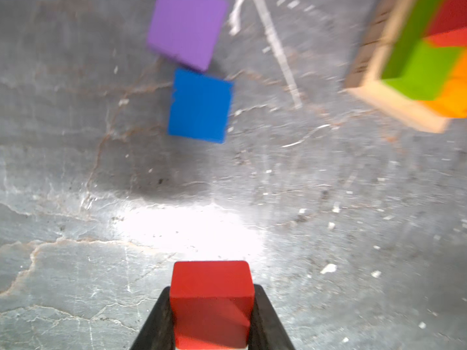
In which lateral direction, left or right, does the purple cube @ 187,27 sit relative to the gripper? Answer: left
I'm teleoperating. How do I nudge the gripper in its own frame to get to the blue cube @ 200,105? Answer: left: 0.5 cm, up: 6.8 cm and forward: 5.0 cm
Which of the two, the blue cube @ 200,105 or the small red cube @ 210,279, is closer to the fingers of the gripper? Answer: the small red cube
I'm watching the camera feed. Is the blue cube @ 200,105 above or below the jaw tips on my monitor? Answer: above
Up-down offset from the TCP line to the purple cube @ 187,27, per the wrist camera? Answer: up: 9.9 cm
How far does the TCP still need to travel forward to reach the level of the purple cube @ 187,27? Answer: 5.4 cm
